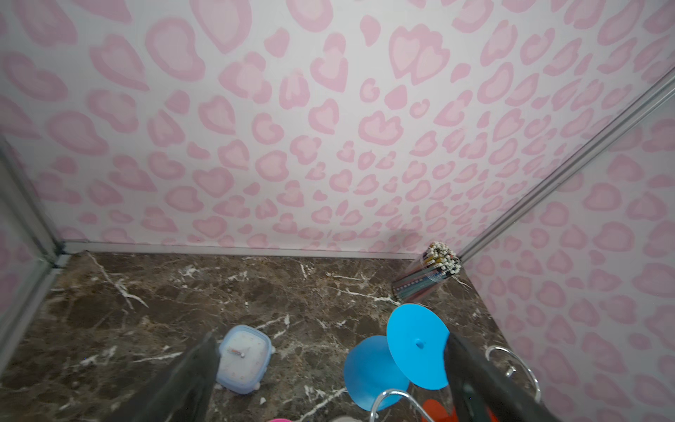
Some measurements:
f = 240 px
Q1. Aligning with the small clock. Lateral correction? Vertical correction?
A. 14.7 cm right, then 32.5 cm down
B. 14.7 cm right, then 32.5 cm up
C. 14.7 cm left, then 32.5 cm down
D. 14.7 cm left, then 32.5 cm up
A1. C

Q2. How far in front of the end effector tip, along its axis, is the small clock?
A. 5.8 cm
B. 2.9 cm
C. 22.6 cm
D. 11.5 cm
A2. C

